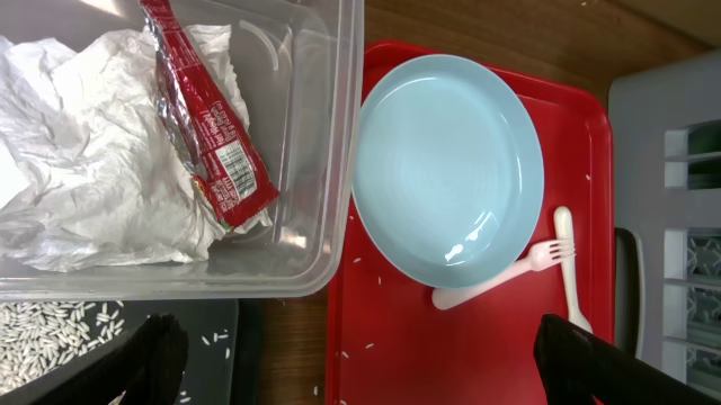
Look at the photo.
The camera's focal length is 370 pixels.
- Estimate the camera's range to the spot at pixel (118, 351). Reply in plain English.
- Seen from the camera, the spot at pixel (118, 351) lies at a depth of 0.071 meters.
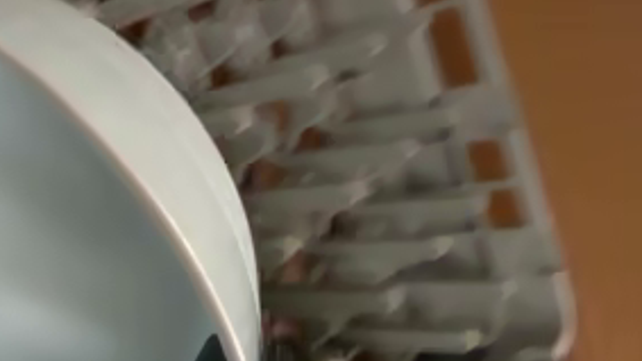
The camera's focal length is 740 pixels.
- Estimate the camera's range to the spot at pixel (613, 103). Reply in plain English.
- Seen from the camera, the spot at pixel (613, 103) lies at a depth of 0.588 meters.
